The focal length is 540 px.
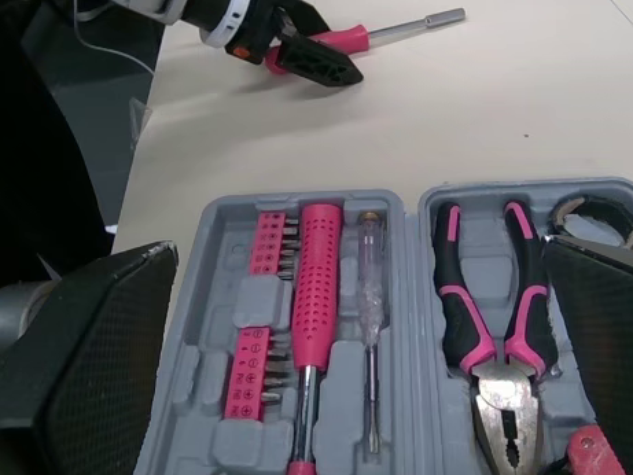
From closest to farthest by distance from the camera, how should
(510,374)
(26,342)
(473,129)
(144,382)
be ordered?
(26,342) < (144,382) < (510,374) < (473,129)

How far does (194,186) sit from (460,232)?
0.583 feet

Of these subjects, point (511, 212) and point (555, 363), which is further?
point (511, 212)

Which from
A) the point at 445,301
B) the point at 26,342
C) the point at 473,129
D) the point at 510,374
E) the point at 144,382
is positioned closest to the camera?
the point at 26,342

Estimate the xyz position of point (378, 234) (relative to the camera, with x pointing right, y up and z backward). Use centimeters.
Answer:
(3.4, 0.2, -29.5)

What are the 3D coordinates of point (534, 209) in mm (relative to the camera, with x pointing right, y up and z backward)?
(118, 16, -292)

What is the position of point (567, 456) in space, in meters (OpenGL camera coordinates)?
(0.099, -0.086, -0.217)

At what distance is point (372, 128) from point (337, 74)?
5.7cm

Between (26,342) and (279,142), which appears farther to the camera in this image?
(279,142)

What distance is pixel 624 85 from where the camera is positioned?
364 mm

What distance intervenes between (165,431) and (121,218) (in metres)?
0.159

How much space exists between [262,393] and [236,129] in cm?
21.1

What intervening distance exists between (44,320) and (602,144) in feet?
1.129

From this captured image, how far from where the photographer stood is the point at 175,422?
252 millimetres

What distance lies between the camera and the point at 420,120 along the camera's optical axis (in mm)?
371

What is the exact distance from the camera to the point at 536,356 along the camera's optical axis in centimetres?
23.6

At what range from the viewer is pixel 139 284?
83 millimetres

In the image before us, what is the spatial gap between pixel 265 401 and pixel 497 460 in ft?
0.329

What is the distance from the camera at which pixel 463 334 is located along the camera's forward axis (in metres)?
0.249

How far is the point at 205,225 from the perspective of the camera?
312 mm

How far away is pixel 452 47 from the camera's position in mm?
420

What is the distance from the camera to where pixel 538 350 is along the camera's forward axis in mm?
239

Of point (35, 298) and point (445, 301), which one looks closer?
point (445, 301)
